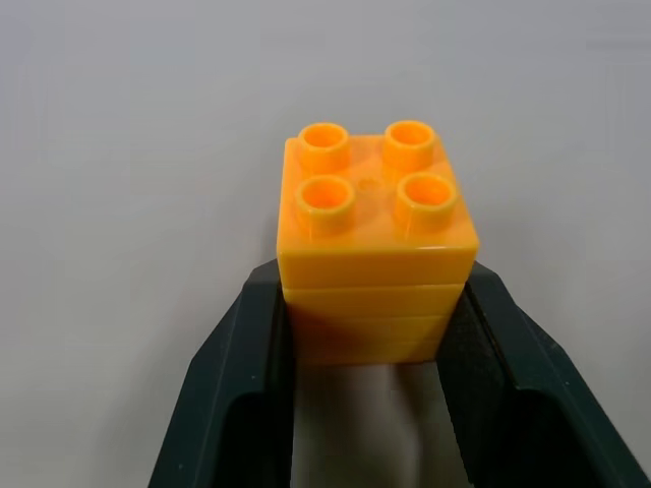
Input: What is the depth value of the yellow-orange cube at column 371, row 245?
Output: Its depth is about 6.3 cm.
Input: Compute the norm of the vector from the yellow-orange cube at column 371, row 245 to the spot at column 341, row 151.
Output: It's about 2.1 cm.
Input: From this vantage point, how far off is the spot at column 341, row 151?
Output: About 7.5 cm.
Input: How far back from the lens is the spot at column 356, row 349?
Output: 8.8 cm.
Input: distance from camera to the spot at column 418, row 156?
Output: The depth is 7.4 cm.
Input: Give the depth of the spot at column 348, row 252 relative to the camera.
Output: The depth is 6.3 cm.
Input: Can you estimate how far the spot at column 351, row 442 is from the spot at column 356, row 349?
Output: 2.0 cm
